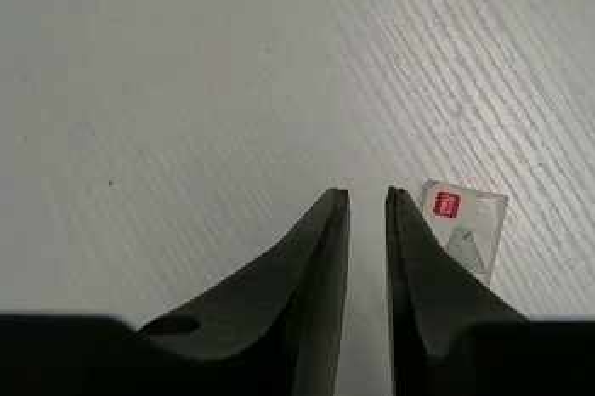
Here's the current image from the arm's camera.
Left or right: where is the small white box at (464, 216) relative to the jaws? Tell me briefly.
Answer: Right for the small white box.
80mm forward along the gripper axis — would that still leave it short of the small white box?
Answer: No.
